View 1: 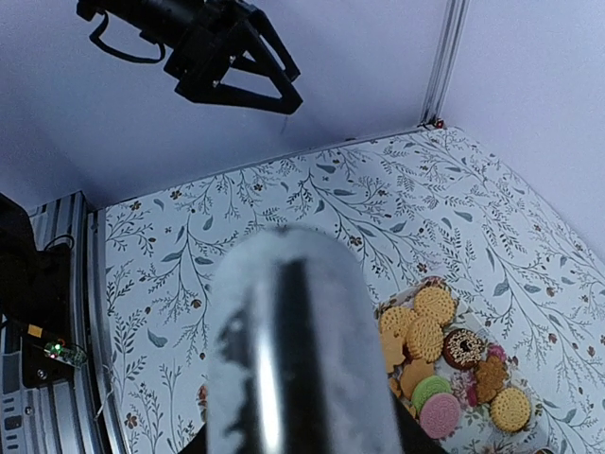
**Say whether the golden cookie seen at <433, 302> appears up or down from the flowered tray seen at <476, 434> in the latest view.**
up

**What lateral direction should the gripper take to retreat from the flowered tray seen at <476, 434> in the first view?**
left

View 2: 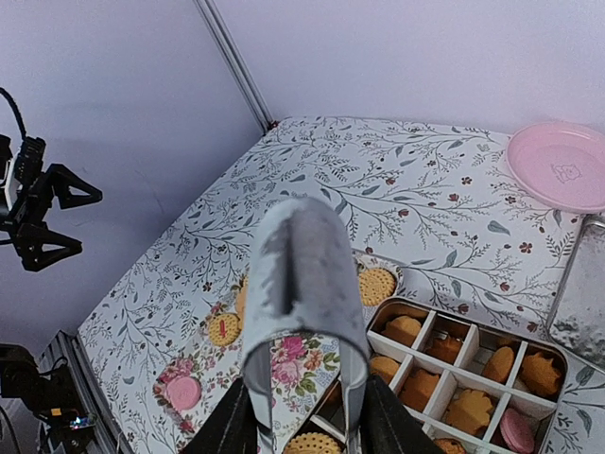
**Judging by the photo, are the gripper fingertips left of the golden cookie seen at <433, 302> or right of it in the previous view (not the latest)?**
left

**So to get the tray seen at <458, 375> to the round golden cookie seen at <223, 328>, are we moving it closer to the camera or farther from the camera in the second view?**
farther

